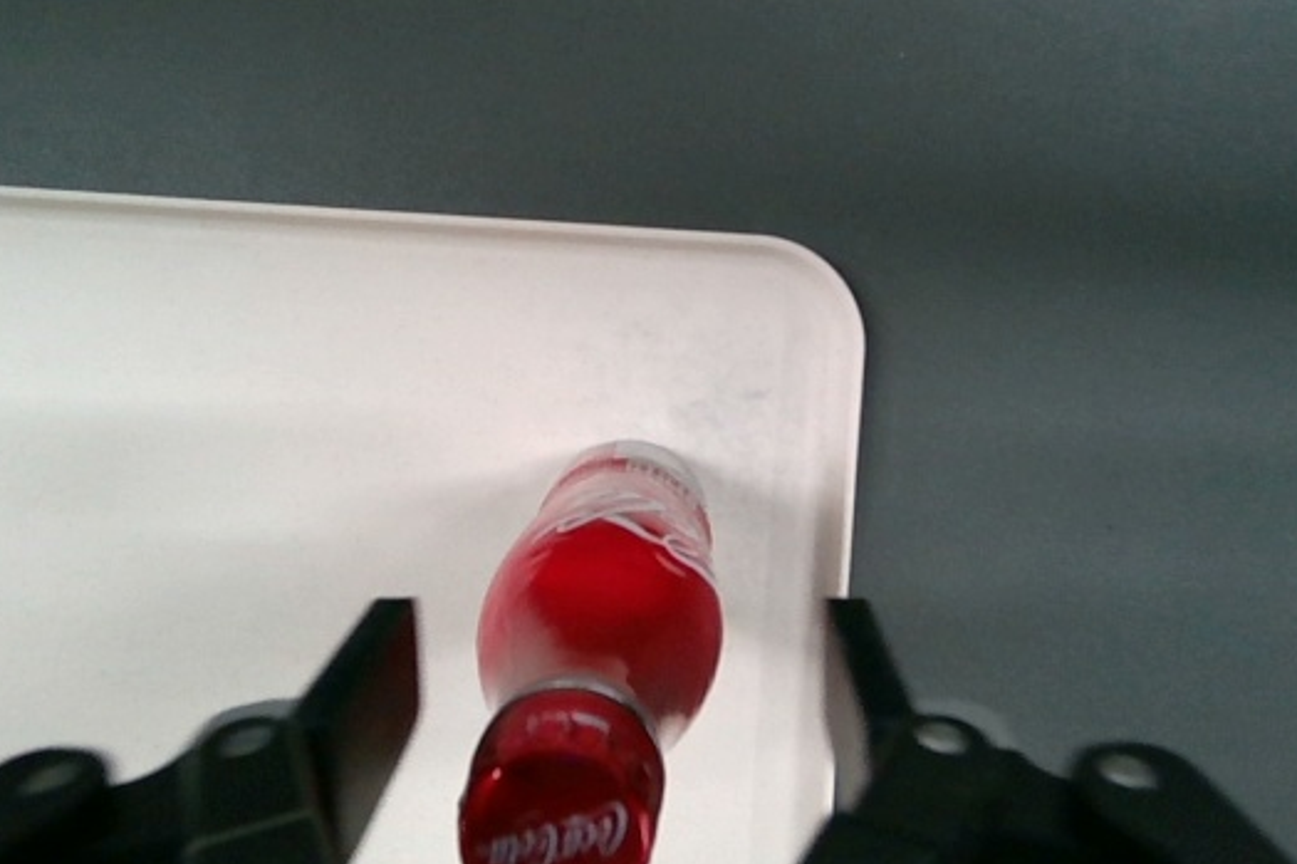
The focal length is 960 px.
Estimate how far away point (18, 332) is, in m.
0.304
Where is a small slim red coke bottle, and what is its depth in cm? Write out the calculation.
Position in the image: (602, 607)
Edges: (480, 663), (709, 686)
Apparent size = √((709 - 480)² + (686 - 663)²) = 230 px
True size ≈ 4.6 cm
Distance = focal length · true size / apparent size = 960 · 4.6 / 230 = 19.2 cm
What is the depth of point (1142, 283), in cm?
31.1
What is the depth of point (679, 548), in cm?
20.2
